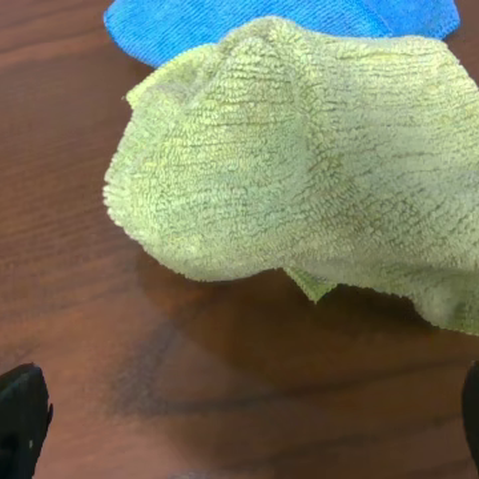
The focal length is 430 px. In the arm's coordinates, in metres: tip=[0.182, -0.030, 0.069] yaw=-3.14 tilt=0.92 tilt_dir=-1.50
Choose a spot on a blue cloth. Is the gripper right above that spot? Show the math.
Blue cloth: at (156, 27)
Going straight down, the gripper lands at: (267, 426)
Offset right in the picture ~ -0.058 m
Offset up in the picture ~ 0.201 m
Picture right, in the arm's axes = (cos(yaw), sin(yaw)) = (cos(-3.14), sin(-3.14)) = (-1.000, -0.002)
Picture up, in the arm's axes = (-sin(yaw), cos(yaw)) = (0.002, -1.000)
Move = offset right * picture right + offset up * picture up = -0.058 * (-1.000, -0.002) + 0.201 * (0.002, -1.000) = (0.058, -0.201) m
Target = tip + move = (0.182, -0.030) + (0.058, -0.201) = (0.240, -0.231) m
Distance to move = sqrt(0.058**2 + (-0.201)**2) = 0.209 m
Lined up (within 0.02 m)? 0.209 >= 0.02, so no
